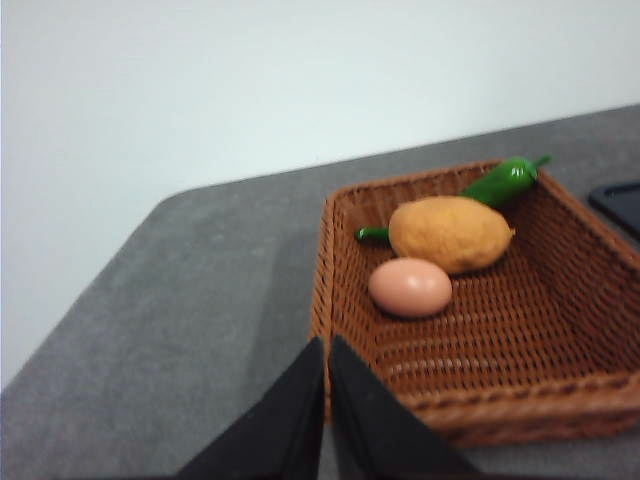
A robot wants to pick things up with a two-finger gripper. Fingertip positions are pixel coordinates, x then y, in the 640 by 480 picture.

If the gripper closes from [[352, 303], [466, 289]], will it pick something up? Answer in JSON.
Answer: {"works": false, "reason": "blocked"}

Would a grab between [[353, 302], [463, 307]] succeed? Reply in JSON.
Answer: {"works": false, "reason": "blocked"}

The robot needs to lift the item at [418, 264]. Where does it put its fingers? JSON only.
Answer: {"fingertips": [[383, 336], [454, 281]]}

